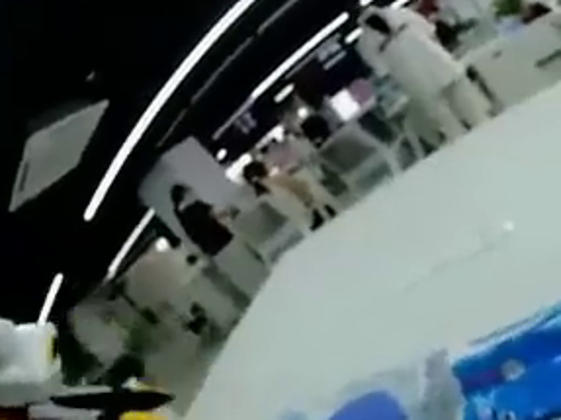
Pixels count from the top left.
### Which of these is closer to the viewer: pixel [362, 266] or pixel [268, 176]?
Pixel [362, 266]

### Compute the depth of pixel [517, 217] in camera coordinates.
Around 466mm

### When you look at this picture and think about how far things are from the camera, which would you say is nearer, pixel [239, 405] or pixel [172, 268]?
Pixel [239, 405]

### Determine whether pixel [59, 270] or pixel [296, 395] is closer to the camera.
Pixel [296, 395]

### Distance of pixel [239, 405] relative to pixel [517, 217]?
Around 524mm

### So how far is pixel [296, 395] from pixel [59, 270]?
Around 5933mm

